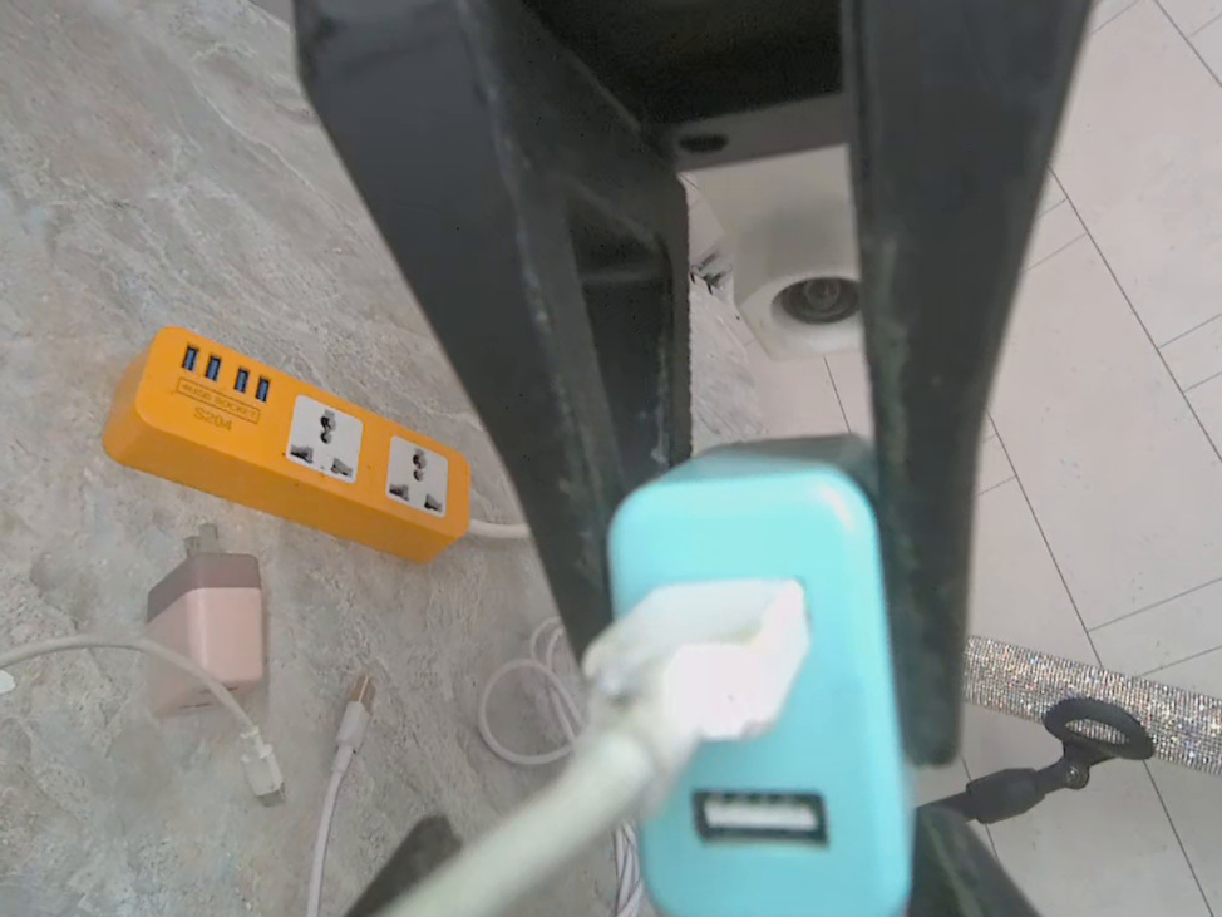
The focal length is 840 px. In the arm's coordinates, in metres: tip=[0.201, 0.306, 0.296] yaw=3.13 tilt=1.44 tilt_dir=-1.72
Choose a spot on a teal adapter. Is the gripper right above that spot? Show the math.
Teal adapter: at (844, 694)
Spot straight below the gripper: (687, 850)
Error right in the picture ≈ -0.016 m (measured parallel to the ground, though from here the point appears right of the landing spot)
Error up in the picture ≈ -0.003 m
Picture right, in the arm's axes = (cos(yaw), sin(yaw)) = (cos(3.13), sin(3.13)) = (-1.000, 0.012)
Picture up, in the arm's axes = (-sin(yaw), cos(yaw)) = (-0.012, -1.000)
Move = error right × picture right + error up × picture up = -0.016 × (-1.000, 0.012) + (-0.003) × (-0.012, -1.000) = (0.016, 0.003) m
New position = tip + move = (0.201, 0.306) + (0.016, 0.003) = (0.217, 0.309) m
Length of the move = √(0.016² + 0.003²) = 0.016 m
Lined up (within 0.02 m)? 0.016 < 0.02, so yes
